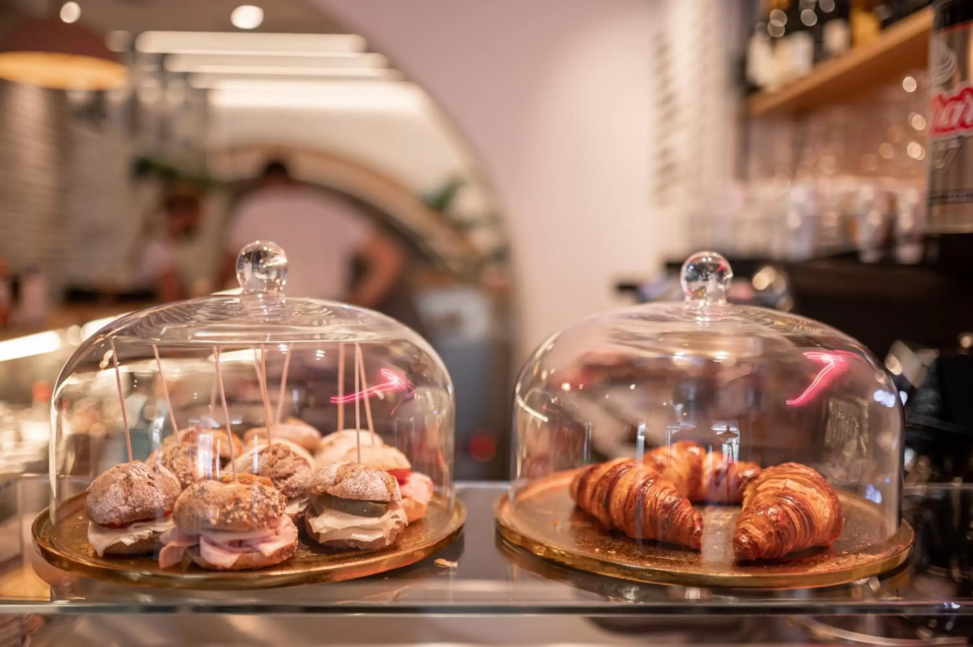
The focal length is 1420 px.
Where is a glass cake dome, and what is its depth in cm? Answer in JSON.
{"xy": [257, 390], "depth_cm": 107.8}
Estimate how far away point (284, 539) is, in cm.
90.6
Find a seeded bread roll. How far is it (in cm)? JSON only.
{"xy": [230, 504], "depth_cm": 89.5}
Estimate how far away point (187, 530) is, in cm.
90.1
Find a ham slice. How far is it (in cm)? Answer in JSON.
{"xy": [227, 543], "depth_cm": 89.7}
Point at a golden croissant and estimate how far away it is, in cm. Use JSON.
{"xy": [636, 502], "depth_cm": 97.6}
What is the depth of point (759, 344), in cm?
105.0
